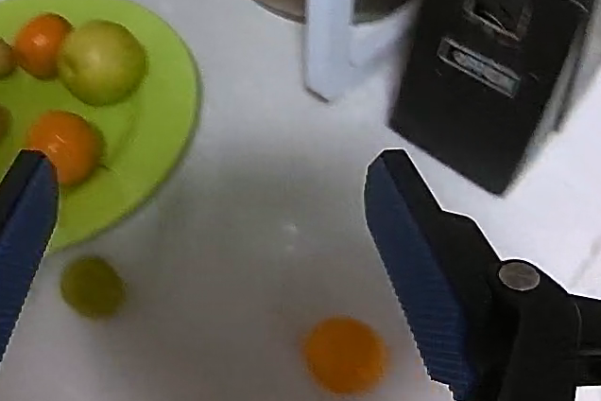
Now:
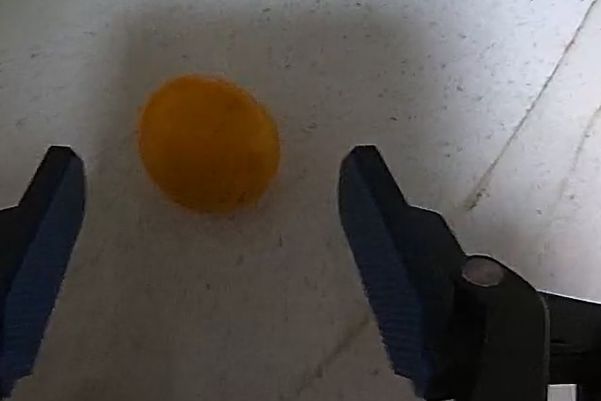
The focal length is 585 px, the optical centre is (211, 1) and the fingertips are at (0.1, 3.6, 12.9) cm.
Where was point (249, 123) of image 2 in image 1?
[370, 343]
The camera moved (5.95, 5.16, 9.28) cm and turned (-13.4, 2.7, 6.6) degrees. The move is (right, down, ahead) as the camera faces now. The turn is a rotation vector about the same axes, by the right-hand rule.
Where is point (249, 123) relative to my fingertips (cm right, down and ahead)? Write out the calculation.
In image 1: (370, 343)
Lens distortion: too large to triangulate
Depth ~ 12.9 cm
Right of the camera = (x - centre x) * depth / focal length = (249 - 211) * 12.9 / 585 = 0.8 cm
Down from the camera = (y - centre y) * depth / focal length = (123 - 1) * 12.9 / 585 = 2.7 cm
Offset = (right, down, depth) - fingertips = (0.8, 2.7, 12.9) - (0.1, 3.6, 12.9) = (0.7, -0.9, 0.0) cm
Is that point where the fingertips would close? yes
